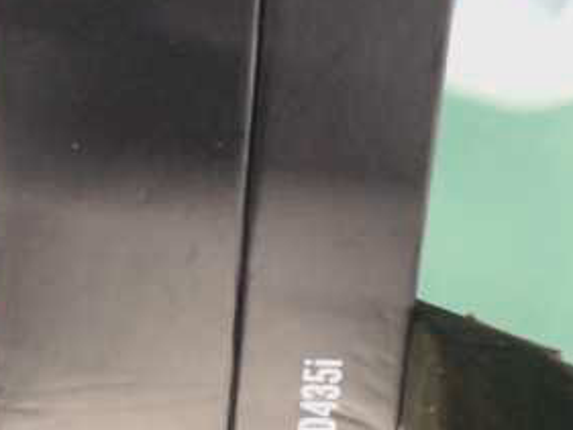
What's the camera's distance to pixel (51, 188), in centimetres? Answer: Approximately 14.1 cm.
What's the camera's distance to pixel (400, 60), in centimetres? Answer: Approximately 14.1 cm.
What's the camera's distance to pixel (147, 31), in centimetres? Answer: Approximately 13.7 cm.
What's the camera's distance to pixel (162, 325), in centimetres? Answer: Approximately 14.9 cm.
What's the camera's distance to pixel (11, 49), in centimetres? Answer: Approximately 13.5 cm.
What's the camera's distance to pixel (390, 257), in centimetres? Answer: Approximately 14.9 cm.
